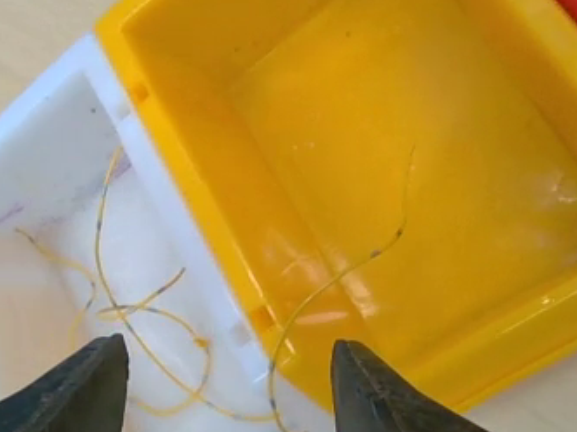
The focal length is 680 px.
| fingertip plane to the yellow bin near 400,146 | 13 cm |
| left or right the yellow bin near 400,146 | right |
